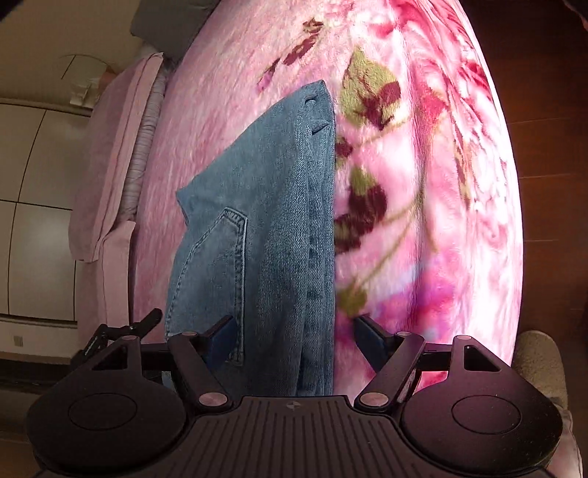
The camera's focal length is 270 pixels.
Question: Which would the camera see as farther away: the spot at pixel x=413, y=123 or the spot at pixel x=323, y=438?
Answer: The spot at pixel x=413, y=123

Question: In terms of distance to the camera, which is greater: the spot at pixel x=406, y=297 or the spot at pixel x=246, y=126?
Answer: The spot at pixel x=246, y=126

Question: What's the straight distance from the spot at pixel x=246, y=126 over to the spot at pixel x=103, y=144 in centimeters? A rough figure will do.
Answer: 67 cm

Question: What is the depth value of the spot at pixel x=103, y=144 in centimeters? A rough figure will do.
Answer: 66 cm

